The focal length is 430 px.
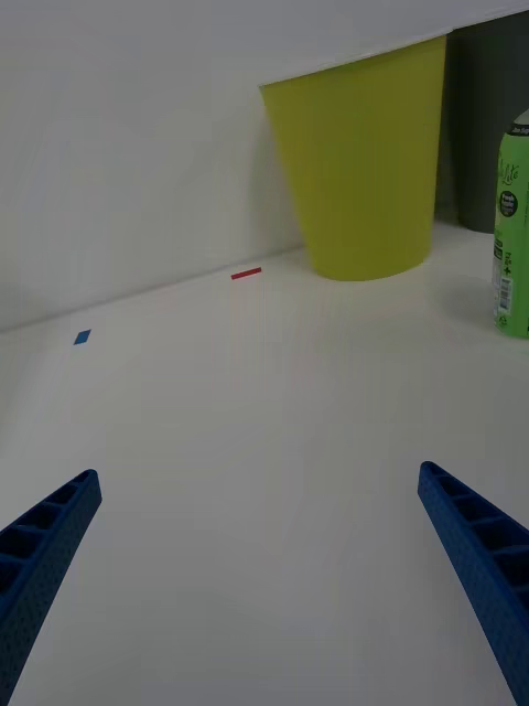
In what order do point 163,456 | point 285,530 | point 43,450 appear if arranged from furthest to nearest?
point 43,450, point 163,456, point 285,530

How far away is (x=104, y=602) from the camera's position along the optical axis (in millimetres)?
251

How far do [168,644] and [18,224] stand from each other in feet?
1.988

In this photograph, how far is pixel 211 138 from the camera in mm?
580

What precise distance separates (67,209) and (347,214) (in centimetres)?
40.0

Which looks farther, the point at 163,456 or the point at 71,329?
the point at 71,329

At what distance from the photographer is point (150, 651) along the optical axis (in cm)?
22.1

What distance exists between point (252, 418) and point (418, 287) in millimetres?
253

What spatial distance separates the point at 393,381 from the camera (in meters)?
0.357

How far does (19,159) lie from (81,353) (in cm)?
27.4

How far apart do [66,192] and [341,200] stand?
387mm

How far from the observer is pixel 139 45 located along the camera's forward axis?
520 mm

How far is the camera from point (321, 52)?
54.2 centimetres

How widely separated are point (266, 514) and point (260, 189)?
485 mm

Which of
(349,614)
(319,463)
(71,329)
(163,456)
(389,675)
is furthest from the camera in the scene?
(71,329)

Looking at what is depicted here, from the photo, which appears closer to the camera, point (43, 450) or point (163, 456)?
point (163, 456)

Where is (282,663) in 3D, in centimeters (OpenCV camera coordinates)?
(0.9, 14.4, 20.0)

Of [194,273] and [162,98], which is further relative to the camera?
[194,273]

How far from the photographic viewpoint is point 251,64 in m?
0.541

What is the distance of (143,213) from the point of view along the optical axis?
2.051ft

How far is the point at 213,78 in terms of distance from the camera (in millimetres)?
545

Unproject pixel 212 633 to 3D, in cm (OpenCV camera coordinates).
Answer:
(-2.6, 14.3, 22.0)

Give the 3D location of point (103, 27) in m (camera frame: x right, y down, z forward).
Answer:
(-0.189, -0.388, 0.507)
